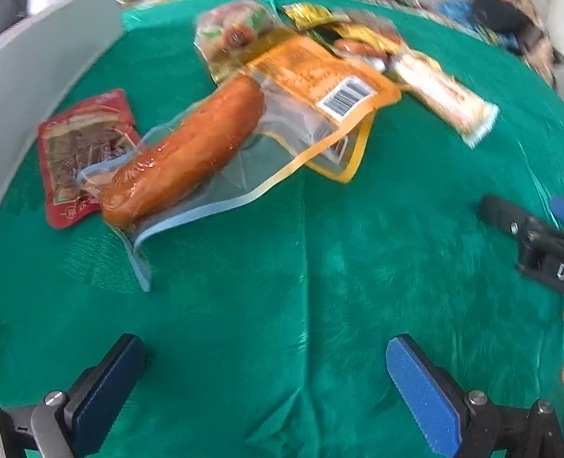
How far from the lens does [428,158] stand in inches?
6.36

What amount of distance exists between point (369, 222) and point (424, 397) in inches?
3.27

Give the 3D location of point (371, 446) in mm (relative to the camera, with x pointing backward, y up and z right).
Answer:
(-81, -81, 36)

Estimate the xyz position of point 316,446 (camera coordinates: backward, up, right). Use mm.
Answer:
(-82, -78, 14)

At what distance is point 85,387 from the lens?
6.0 centimetres

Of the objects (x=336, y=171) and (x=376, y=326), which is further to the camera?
(x=336, y=171)

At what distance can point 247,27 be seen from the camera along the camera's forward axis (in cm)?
15.3

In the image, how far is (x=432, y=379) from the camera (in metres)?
0.071

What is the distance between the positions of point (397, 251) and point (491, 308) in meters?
0.062

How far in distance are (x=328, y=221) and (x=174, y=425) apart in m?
0.109

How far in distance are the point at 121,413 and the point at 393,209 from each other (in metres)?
0.156

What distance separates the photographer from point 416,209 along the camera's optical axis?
0.457 ft

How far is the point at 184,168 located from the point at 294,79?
0.075 metres

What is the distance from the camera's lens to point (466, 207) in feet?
0.471

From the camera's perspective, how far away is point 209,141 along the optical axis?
4.67 inches

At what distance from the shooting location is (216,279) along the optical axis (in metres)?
0.114

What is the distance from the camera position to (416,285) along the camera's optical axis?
0.117 metres

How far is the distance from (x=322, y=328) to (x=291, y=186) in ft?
0.230

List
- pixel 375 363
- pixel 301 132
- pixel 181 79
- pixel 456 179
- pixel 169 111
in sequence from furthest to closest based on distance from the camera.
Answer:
1. pixel 181 79
2. pixel 169 111
3. pixel 456 179
4. pixel 301 132
5. pixel 375 363

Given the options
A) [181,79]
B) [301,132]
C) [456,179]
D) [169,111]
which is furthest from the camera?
[181,79]

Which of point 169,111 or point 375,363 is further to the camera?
point 169,111

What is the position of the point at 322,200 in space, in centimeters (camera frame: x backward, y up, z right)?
(-13.8, 1.4, 1.9)

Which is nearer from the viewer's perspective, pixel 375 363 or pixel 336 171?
pixel 375 363
